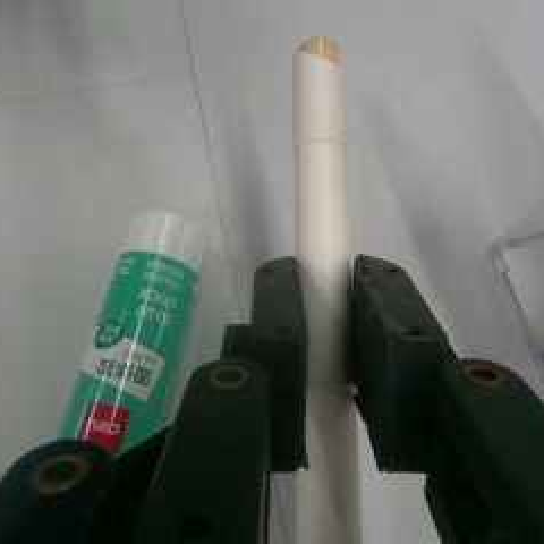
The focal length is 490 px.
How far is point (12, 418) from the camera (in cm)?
14.5
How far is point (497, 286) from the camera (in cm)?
16.5
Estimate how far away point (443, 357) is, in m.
0.071
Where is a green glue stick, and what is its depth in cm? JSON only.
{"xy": [121, 391], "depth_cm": 12.4}
